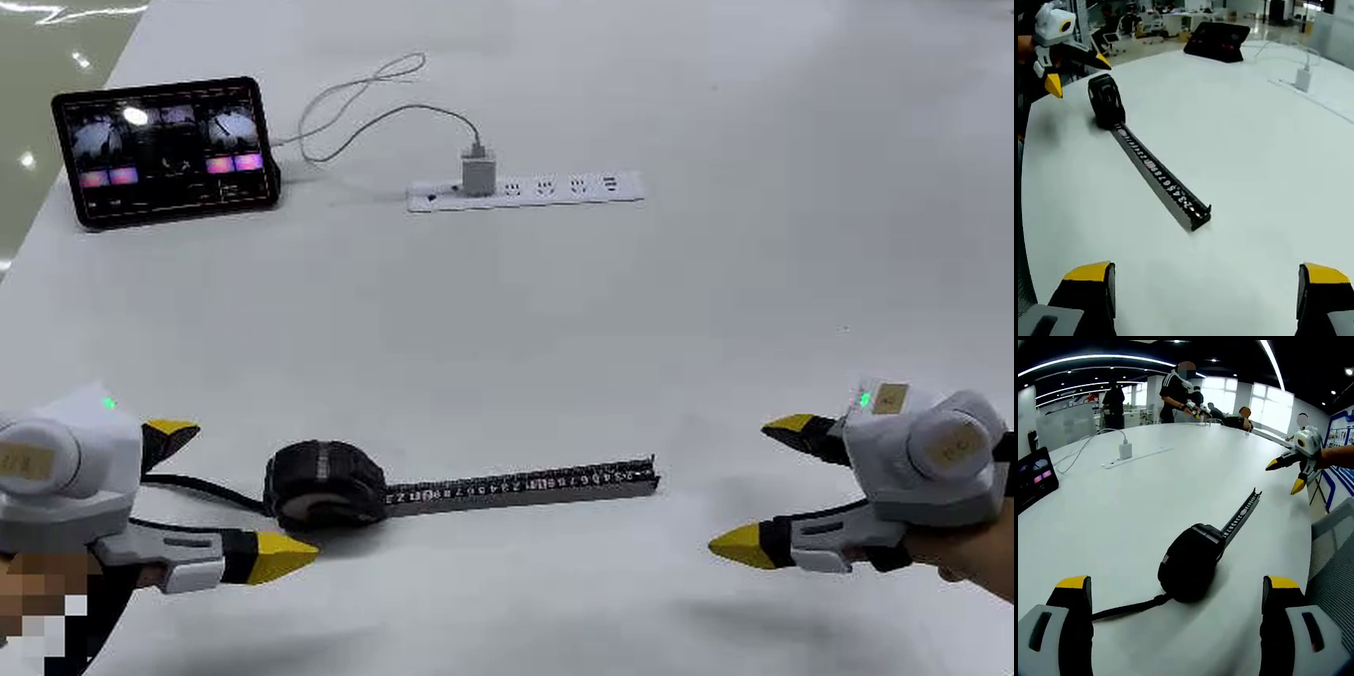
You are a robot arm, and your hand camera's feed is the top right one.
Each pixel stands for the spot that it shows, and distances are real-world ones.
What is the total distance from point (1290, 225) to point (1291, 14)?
6.155 metres

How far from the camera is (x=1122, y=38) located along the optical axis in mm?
4047

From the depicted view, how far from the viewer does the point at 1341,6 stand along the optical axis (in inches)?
88.20

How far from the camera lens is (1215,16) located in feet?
12.343

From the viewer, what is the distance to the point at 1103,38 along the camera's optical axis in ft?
11.671

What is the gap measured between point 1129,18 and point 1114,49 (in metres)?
1.005

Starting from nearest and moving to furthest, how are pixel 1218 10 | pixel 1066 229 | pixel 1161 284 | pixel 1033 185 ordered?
pixel 1161 284 < pixel 1066 229 < pixel 1033 185 < pixel 1218 10

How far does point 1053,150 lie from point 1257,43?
0.856 metres

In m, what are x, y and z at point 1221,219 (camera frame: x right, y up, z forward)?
(0.035, -0.052, 0.204)

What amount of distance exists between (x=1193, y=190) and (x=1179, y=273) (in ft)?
0.313

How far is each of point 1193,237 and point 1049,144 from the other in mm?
320

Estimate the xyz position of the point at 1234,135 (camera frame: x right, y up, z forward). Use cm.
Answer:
(7.0, 4.7, 29.6)

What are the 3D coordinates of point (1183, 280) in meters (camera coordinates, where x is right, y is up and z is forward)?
(-0.004, -0.097, 0.165)

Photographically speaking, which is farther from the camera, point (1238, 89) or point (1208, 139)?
point (1238, 89)

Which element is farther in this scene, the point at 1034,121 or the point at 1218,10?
the point at 1218,10

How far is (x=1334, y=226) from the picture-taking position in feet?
0.582

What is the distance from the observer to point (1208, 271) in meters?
0.169

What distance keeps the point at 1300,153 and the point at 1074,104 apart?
1.609 feet

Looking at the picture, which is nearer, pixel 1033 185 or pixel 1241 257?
pixel 1241 257

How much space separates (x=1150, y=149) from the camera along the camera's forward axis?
0.288 m

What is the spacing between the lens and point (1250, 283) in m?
0.155

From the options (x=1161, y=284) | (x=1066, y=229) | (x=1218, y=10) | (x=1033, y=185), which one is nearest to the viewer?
(x=1161, y=284)

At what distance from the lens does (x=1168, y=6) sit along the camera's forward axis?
421.8 centimetres
